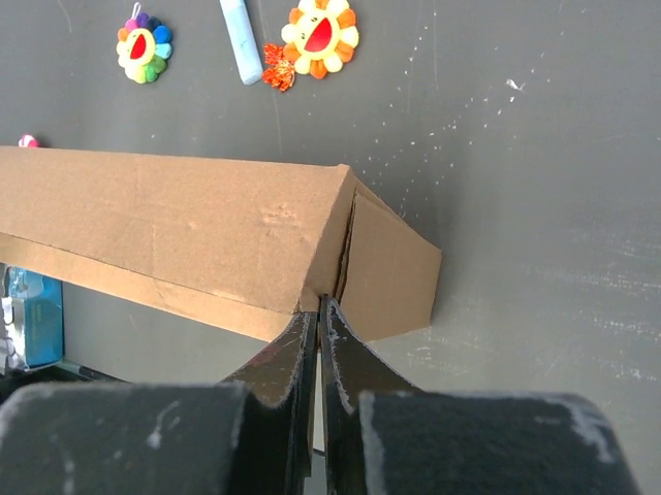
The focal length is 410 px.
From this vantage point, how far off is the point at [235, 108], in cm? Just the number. 40.1
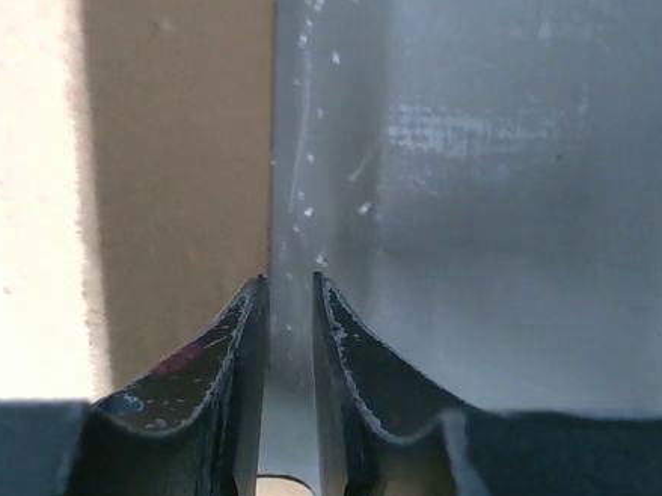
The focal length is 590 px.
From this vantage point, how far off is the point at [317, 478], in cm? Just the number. 20.1
